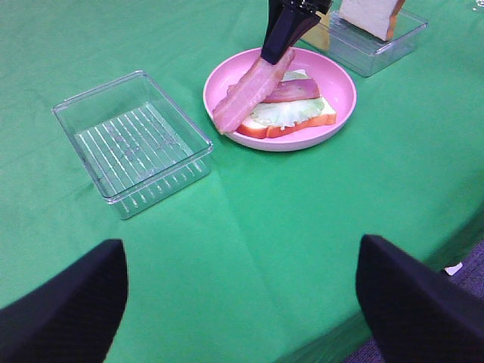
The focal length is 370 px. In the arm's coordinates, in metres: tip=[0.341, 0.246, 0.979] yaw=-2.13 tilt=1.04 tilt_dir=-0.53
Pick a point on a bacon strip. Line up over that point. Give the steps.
Bacon strip: at (258, 83)
Where the gripper would land: below the image
Offset right in the image: about 0.019 m
Offset up in the image: about 0.316 m
Image right, in the arm's axes = (cos(yaw), sin(yaw)) = (cos(-2.13), sin(-2.13)) = (-0.531, -0.848)
Image up, in the arm's axes = (-sin(yaw), cos(yaw)) = (0.848, -0.531)
Move = offset right * image right + offset up * image up = 0.019 * (-0.531, -0.848) + 0.316 * (0.848, -0.531) = (0.258, -0.184) m
Target = tip + move = (0.341, 0.246) + (0.258, -0.184) = (0.599, 0.062) m
Length of the move = sqrt(0.258^2 + (-0.184)^2) = 0.317 m
Lined up before moving (within 0.02 m)? 0.317 >= 0.02, so no
